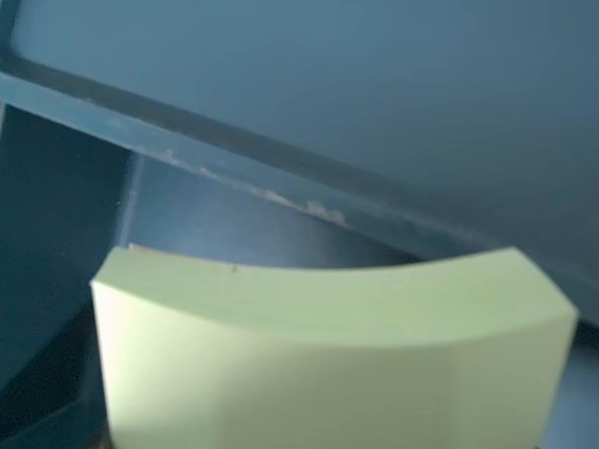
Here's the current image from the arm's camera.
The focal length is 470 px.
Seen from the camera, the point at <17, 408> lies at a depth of 0.17 meters.
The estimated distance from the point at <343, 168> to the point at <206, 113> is 0.03 meters.
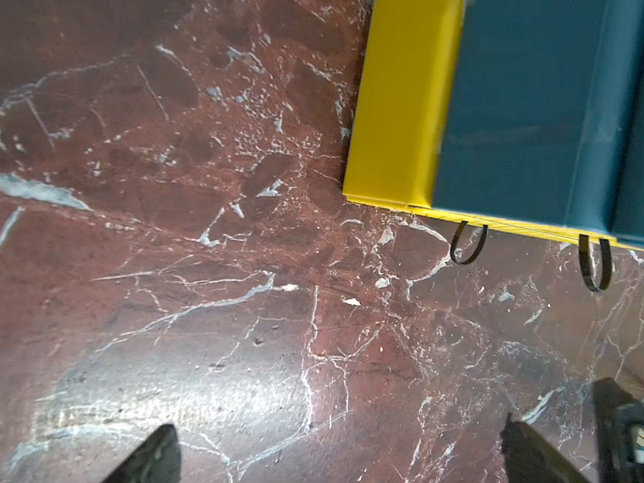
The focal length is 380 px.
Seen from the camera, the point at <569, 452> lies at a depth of 0.48 meters.
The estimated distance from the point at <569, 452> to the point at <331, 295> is 0.45 meters.
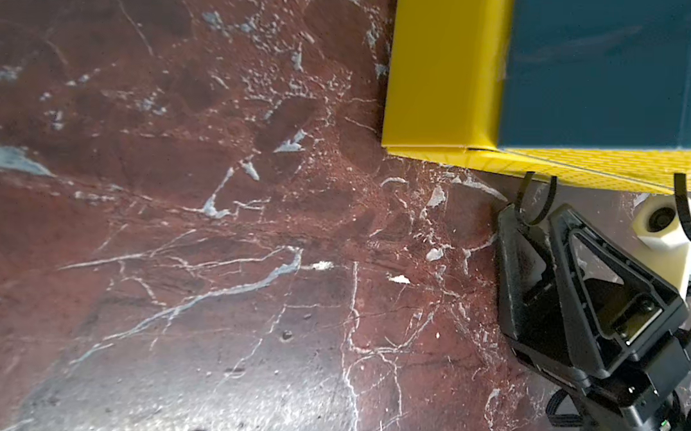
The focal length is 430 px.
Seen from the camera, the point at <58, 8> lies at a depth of 0.15 meters.
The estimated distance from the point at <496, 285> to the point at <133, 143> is 0.22 meters.
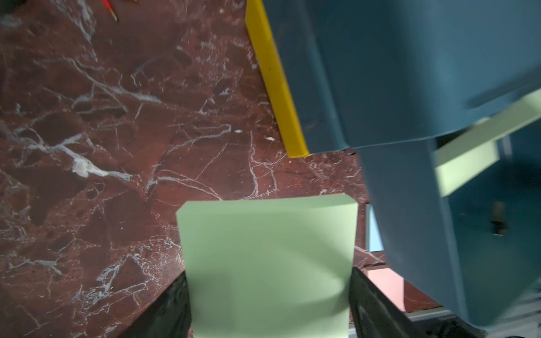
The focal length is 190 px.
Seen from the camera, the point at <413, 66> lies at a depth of 0.09 meters.
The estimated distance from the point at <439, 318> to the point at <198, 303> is 0.51 meters.
